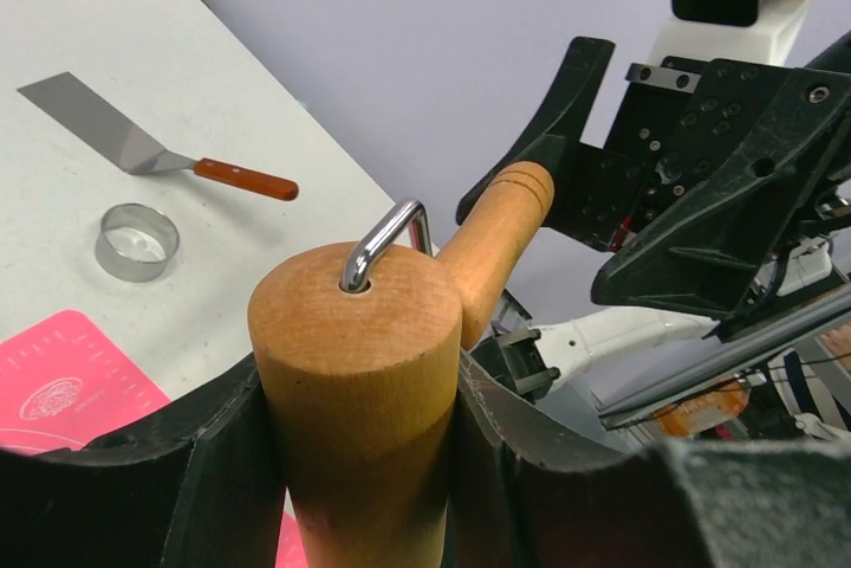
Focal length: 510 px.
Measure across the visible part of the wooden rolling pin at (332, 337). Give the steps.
Physical span ≈ 4.1 cm
Edge pixels: (248, 311), (457, 376)
Apparent span = sqrt((457 - 248)^2 + (376 - 311)^2) = 219 px
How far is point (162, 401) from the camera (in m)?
0.436
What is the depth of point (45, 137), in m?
0.510
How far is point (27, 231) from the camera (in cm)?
44.7
